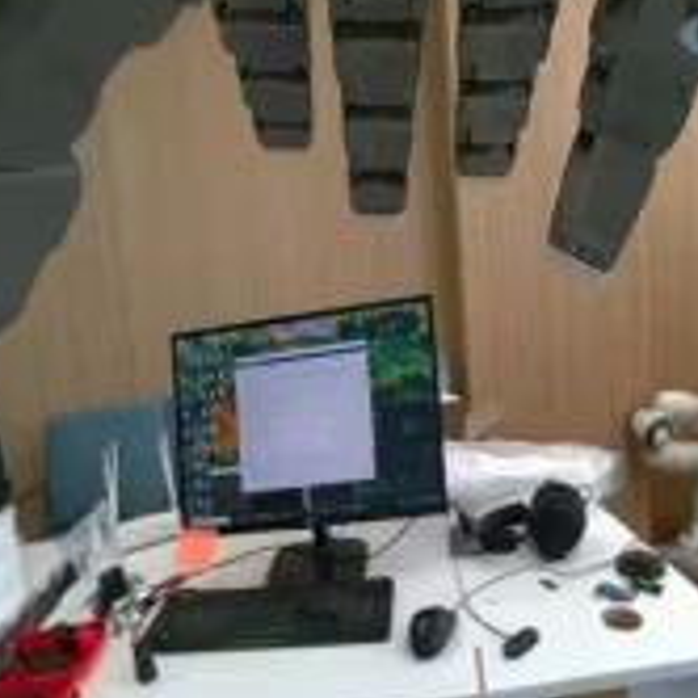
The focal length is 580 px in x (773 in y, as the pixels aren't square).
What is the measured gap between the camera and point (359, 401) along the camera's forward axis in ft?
3.748

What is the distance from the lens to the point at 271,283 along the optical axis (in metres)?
2.835

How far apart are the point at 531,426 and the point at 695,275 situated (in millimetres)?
929

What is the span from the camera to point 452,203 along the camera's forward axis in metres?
2.803

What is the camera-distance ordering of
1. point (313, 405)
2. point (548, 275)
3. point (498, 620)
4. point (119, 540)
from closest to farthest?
point (498, 620), point (313, 405), point (119, 540), point (548, 275)

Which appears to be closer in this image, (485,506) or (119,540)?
(485,506)

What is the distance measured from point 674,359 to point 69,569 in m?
2.587

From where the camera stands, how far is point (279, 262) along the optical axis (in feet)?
9.301

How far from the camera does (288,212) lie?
2.831 meters

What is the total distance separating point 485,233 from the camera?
2657 millimetres

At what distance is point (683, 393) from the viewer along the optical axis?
8.487 feet

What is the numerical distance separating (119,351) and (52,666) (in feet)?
6.594

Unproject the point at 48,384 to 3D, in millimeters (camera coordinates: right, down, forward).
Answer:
(-1490, 134, 2822)

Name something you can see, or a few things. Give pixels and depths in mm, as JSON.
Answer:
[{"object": "monitor", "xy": [313, 422], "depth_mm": 1154}]

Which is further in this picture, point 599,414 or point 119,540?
point 599,414

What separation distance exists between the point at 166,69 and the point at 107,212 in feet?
1.956

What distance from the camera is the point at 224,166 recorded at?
9.255 feet

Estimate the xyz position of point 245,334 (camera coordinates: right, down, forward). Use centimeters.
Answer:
(-21.2, -2.2, 118.7)
